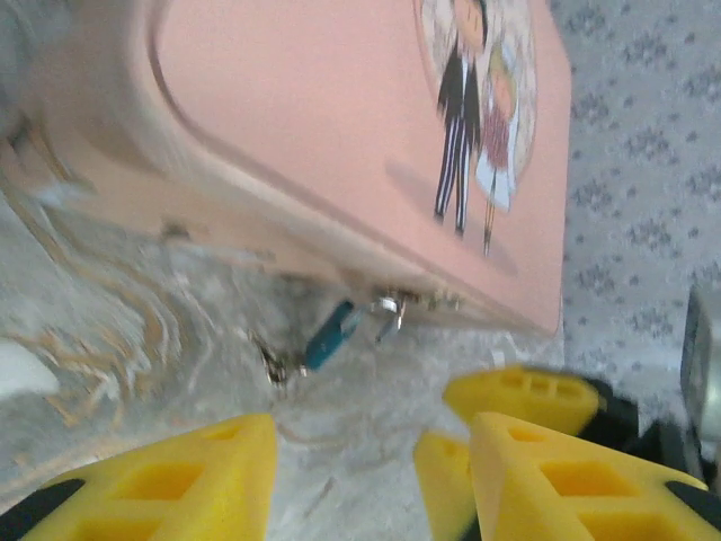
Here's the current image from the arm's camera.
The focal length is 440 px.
What's the depth of the padlock at column 332, row 335 in this frame?
Answer:
Approximately 18.4 centimeters.
Based on this photo, what's the distance between the cartoon couple at column 474, row 113 and the padlock at column 332, row 335?
Answer:
Approximately 10.2 centimeters.
The pink box at column 338, row 113 — depth?
Answer:
Approximately 10.1 centimeters.
Is the spot at column 162, row 300 farther from the camera than the spot at column 346, row 111, or is it the other way around?
Answer:
The spot at column 162, row 300.
For this image, is the key at column 270, row 363 less than 30 centimeters away from the camera?
Answer:
Yes.
does the spot at column 426, row 41 sit closer to the lens than the cartoon couple at column 474, row 113 does
Answer:
Yes.
